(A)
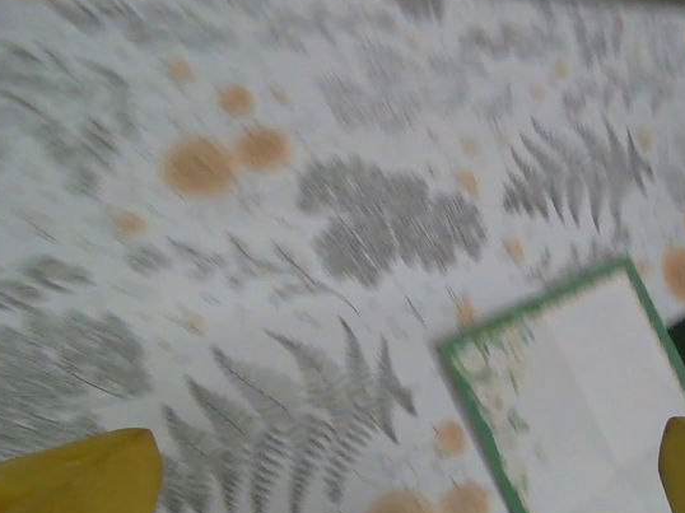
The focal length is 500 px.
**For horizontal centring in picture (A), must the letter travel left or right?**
Left.

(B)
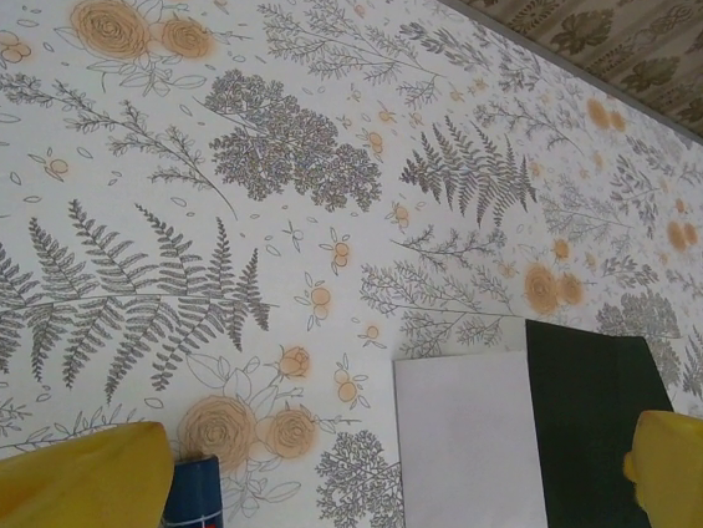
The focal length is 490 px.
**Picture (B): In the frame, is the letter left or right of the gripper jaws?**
Right.

